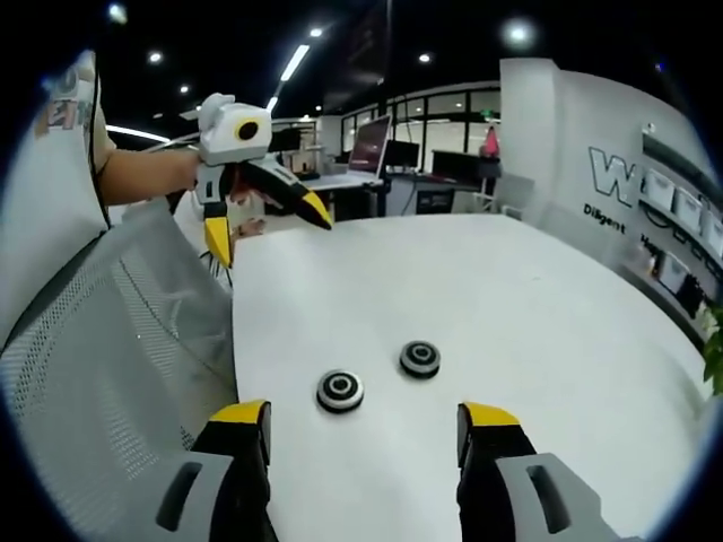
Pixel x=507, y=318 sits 31.6 centimeters from the camera.
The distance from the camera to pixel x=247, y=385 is 20.9 centimeters.
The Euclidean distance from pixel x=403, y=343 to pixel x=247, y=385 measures 18.2 centimeters.
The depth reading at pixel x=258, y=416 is 8.4 centimeters.
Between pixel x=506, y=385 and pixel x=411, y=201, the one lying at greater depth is pixel x=411, y=201.
